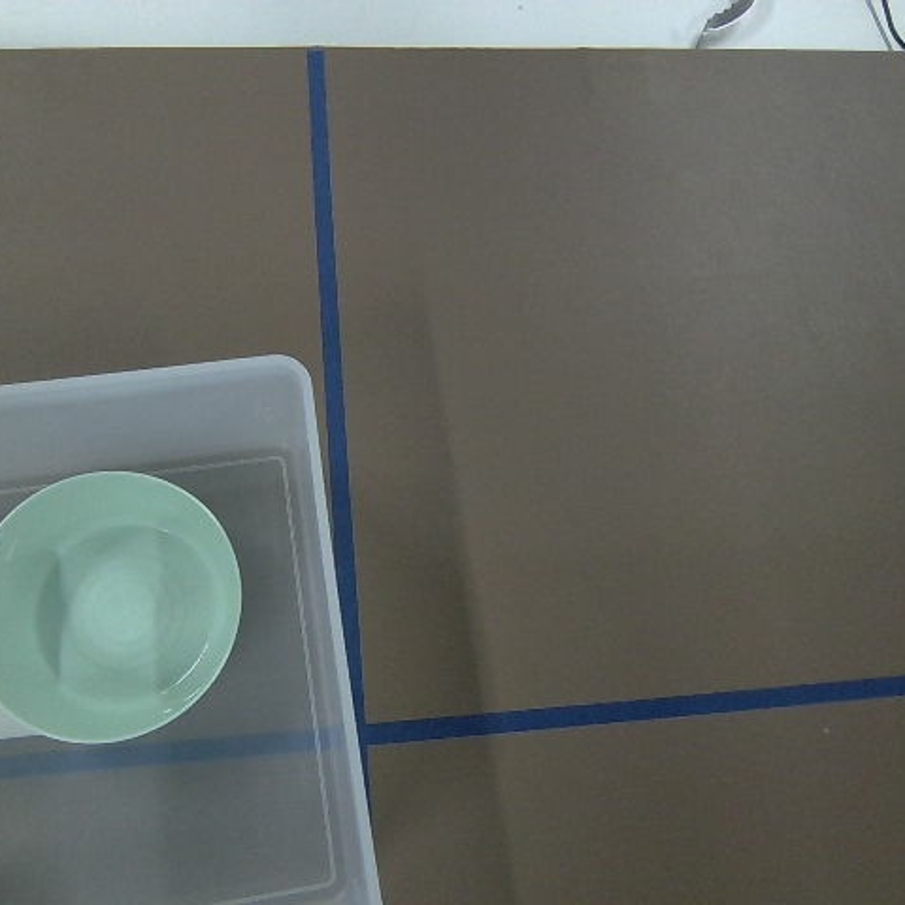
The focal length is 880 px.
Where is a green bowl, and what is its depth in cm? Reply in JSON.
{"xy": [104, 608], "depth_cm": 43.2}
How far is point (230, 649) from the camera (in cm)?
39.3
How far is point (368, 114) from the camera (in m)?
0.524
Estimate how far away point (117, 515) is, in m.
0.436
